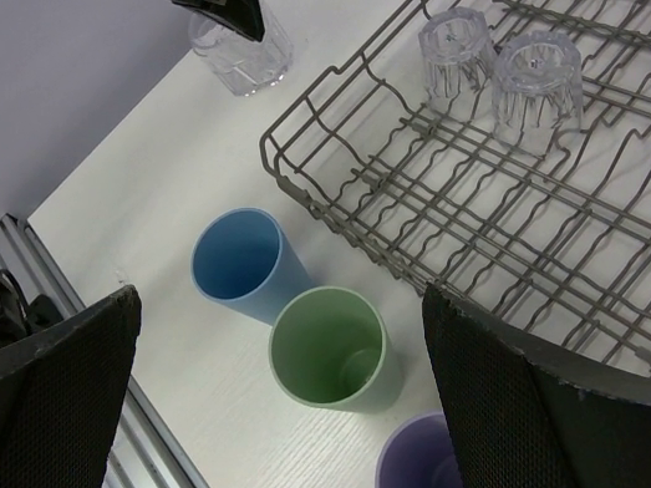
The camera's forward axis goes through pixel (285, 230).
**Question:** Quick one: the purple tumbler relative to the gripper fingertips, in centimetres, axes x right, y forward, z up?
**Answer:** 9.9, 20.3, -16.2

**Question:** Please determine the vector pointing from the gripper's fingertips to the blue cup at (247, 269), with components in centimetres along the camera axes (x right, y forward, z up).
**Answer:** -3.5, 32.8, -1.8

